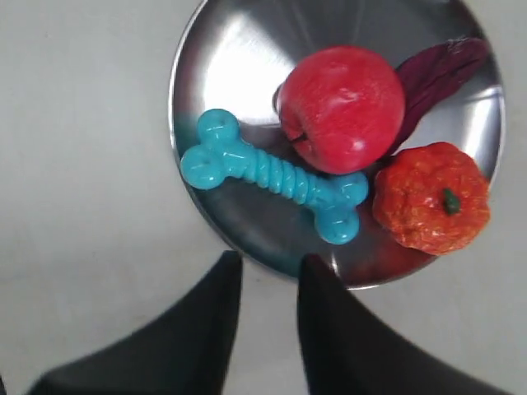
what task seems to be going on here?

the gripper seems to be picking up items from a dish or placing them into it.

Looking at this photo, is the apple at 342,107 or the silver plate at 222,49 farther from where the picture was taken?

The silver plate.

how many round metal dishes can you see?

there is one round metal dish.

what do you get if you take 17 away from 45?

it's 28

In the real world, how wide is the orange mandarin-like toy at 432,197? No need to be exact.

3 inches.

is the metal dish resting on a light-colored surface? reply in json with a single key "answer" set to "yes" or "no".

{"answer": "yes"}

